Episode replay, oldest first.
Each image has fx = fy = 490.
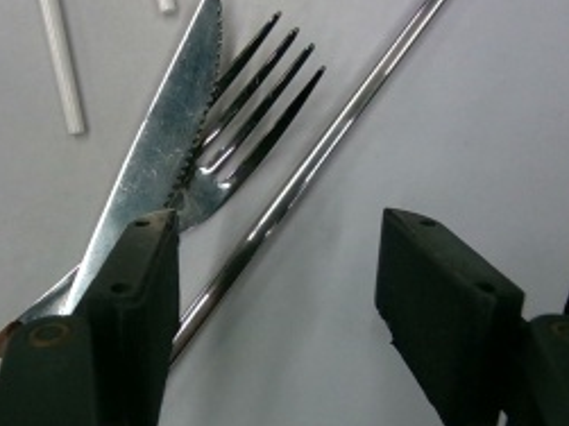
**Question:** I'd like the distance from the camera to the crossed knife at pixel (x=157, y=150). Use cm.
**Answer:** From where the picture was taken, the crossed knife at pixel (x=157, y=150) is about 12.5 centimetres away.

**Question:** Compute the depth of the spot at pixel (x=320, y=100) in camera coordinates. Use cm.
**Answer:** In this image, the depth of the spot at pixel (x=320, y=100) is roughly 13.2 centimetres.

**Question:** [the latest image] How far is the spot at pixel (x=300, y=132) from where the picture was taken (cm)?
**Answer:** From the lens, the spot at pixel (x=300, y=132) is about 13.3 centimetres away.

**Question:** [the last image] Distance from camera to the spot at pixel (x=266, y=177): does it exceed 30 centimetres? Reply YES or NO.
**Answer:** NO

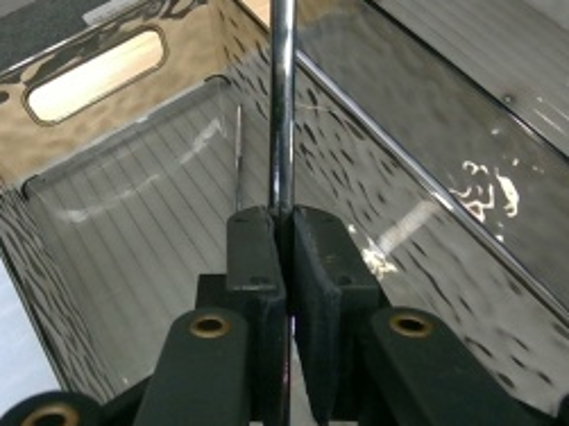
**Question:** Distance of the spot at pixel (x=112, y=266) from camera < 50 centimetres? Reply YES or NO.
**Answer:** YES

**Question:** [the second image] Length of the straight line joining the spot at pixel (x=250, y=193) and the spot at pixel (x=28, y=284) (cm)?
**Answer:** A string stretched from the spot at pixel (x=250, y=193) to the spot at pixel (x=28, y=284) would measure 13.1 centimetres.

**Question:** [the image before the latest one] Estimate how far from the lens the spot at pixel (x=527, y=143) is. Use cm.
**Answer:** Measured from the camera, the spot at pixel (x=527, y=143) is 13.4 centimetres away.

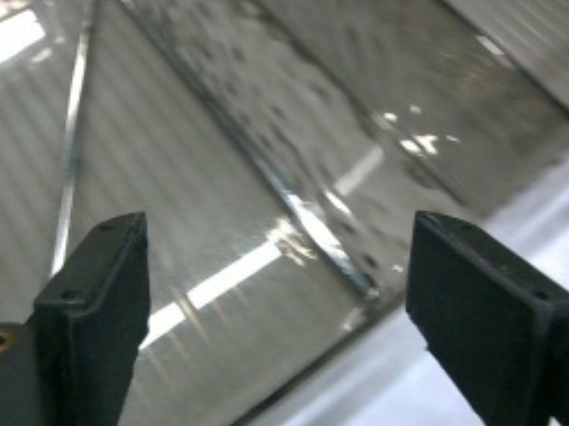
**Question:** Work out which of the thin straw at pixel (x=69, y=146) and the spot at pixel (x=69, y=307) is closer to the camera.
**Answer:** The nearer to the camera, of the thin straw at pixel (x=69, y=146) and the spot at pixel (x=69, y=307), is the spot at pixel (x=69, y=307).

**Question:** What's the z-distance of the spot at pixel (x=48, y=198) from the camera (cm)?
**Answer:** The distance from the camera to the spot at pixel (x=48, y=198) is 20.4 centimetres.

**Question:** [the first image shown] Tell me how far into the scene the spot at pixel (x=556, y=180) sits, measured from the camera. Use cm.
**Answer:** The range from the camera to the spot at pixel (x=556, y=180) is 13.4 centimetres.

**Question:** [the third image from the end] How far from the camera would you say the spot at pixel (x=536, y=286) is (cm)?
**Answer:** The distance between the lens and the spot at pixel (x=536, y=286) is 13.6 centimetres.

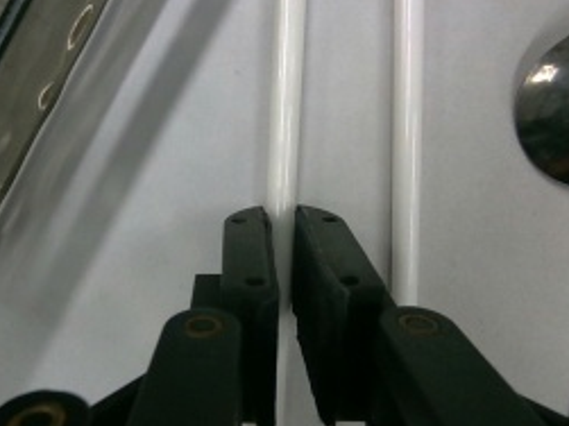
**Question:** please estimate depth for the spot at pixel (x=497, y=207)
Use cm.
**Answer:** Measured from the camera, the spot at pixel (x=497, y=207) is 11.6 centimetres away.

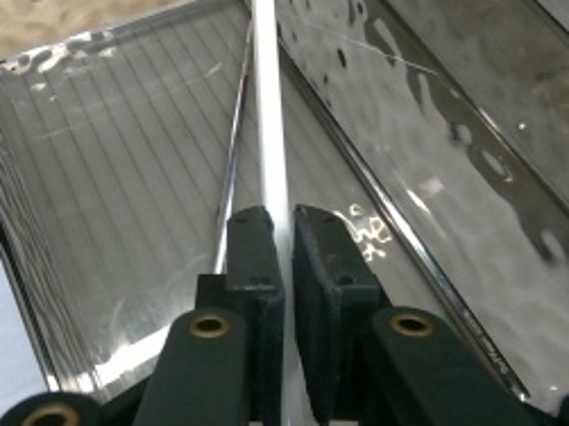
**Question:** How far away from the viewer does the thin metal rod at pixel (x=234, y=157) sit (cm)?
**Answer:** From the viewpoint of this photo, the thin metal rod at pixel (x=234, y=157) is 23.1 centimetres away.

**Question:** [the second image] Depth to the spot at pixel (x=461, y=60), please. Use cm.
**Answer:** Seen from the camera, the spot at pixel (x=461, y=60) lies at a depth of 32.8 centimetres.

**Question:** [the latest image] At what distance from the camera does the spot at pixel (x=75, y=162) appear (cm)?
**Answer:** The camera sees the spot at pixel (x=75, y=162) at a depth of 22.0 centimetres.

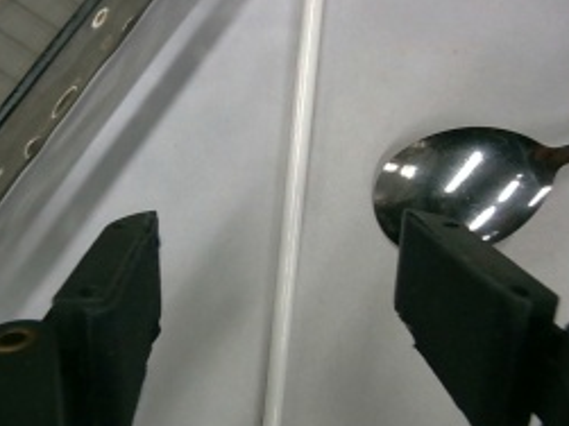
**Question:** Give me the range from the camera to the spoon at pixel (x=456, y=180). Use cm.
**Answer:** Along the camera's viewing axis, the spoon at pixel (x=456, y=180) is 15.3 centimetres out.

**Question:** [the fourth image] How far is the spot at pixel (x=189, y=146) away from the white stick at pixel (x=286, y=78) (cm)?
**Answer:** Taking depth into account, the spot at pixel (x=189, y=146) and the white stick at pixel (x=286, y=78) are 2.7 centimetres apart.

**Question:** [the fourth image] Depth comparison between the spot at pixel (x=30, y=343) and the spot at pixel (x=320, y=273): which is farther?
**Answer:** Of the spot at pixel (x=30, y=343) and the spot at pixel (x=320, y=273), the one farther from the camera is the spot at pixel (x=30, y=343).

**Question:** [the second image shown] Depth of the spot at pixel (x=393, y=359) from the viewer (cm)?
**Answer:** The camera sees the spot at pixel (x=393, y=359) at a depth of 6.2 centimetres.

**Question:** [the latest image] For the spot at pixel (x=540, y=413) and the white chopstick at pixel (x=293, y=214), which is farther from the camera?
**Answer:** Checking the spot at pixel (x=540, y=413) against the white chopstick at pixel (x=293, y=214), the farther from the camera turns out to be the white chopstick at pixel (x=293, y=214).

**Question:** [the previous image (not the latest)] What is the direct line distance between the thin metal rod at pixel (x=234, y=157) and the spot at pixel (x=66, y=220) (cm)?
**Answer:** The segment joining the thin metal rod at pixel (x=234, y=157) and the spot at pixel (x=66, y=220) has a length of 8.1 centimetres.

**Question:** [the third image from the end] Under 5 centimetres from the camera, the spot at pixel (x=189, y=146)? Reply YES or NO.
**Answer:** NO

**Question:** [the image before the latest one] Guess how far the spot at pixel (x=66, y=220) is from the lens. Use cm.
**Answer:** From the look of it, the spot at pixel (x=66, y=220) is 20.7 centimetres from the camera.

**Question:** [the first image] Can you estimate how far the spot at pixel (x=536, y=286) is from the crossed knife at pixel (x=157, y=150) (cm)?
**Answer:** The straight-line distance between the crossed knife at pixel (x=157, y=150) and the spot at pixel (x=536, y=286) is 10.6 centimetres.

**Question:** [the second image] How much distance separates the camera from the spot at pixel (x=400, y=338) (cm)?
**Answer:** The spot at pixel (x=400, y=338) is at a depth of 6.7 centimetres.

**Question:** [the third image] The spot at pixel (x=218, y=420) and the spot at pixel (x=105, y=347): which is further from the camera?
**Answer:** Of the spot at pixel (x=218, y=420) and the spot at pixel (x=105, y=347), the more remote from the camera is the spot at pixel (x=218, y=420).

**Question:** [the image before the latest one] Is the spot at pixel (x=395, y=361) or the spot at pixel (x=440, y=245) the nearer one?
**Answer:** Of the spot at pixel (x=395, y=361) and the spot at pixel (x=440, y=245), the lower depth value goes to the spot at pixel (x=395, y=361).

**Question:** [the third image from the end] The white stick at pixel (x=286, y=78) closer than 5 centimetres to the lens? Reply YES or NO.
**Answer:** NO

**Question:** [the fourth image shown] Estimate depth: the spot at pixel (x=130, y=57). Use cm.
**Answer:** Seen from the camera, the spot at pixel (x=130, y=57) lies at a depth of 10.8 centimetres.

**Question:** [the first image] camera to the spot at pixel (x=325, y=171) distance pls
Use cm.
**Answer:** The picture puts the spot at pixel (x=325, y=171) at a depth of 13.3 centimetres.

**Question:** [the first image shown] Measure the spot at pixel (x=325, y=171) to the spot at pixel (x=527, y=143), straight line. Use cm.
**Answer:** The distance from the spot at pixel (x=325, y=171) to the spot at pixel (x=527, y=143) is 5.2 centimetres.

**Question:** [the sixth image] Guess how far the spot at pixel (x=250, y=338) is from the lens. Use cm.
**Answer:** Seen from the camera, the spot at pixel (x=250, y=338) lies at a depth of 14.6 centimetres.

